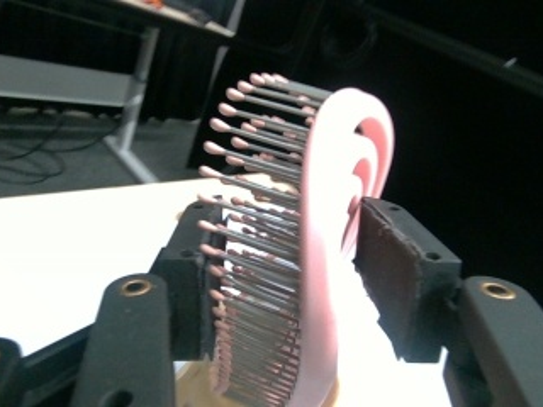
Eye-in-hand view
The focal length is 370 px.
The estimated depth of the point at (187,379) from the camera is 0.6 feet.
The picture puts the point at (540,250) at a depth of 3.7 feet.
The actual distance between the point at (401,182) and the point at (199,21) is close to 3.0 feet.
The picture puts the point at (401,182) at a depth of 4.3 feet.
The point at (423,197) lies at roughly 4.2 feet from the camera.
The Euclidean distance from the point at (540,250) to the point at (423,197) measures 1.2 feet.
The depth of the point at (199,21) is 4.2 feet.
